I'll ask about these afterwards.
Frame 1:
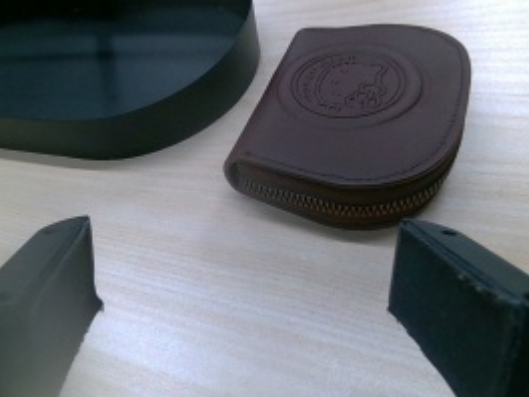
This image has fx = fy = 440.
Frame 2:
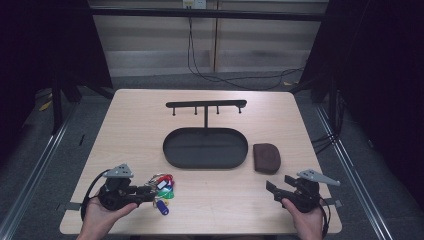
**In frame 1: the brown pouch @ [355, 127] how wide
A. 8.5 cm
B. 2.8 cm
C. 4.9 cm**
A

